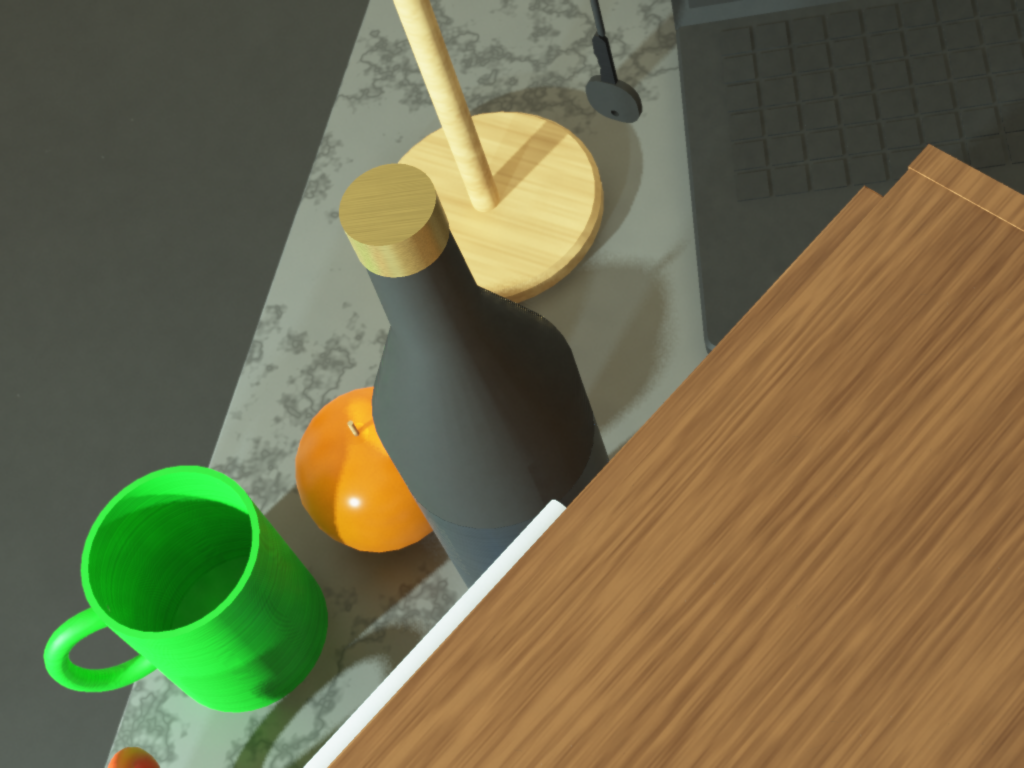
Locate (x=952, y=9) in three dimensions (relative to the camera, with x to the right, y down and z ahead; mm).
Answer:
(228, -194, 838)

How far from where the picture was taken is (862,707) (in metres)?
0.37

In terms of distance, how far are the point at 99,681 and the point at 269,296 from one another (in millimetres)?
229

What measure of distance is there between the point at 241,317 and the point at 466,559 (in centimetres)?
111.2

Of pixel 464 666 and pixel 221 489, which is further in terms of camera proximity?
pixel 221 489

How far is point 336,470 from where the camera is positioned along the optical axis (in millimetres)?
715

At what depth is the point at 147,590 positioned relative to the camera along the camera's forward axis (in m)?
0.74

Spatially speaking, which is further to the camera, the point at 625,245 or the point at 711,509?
the point at 625,245

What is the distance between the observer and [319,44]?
1870 mm

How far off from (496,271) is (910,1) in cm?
26.2

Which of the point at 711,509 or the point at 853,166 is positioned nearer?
the point at 711,509

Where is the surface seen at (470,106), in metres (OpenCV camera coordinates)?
(-0.023, -0.153, 0.890)

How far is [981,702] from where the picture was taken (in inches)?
14.42

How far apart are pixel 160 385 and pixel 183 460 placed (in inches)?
3.84

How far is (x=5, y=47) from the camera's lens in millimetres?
1976

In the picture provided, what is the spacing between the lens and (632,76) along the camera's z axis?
87.7 cm

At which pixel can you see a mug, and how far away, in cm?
(182,577), 76.3 cm

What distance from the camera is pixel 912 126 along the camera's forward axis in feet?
2.65
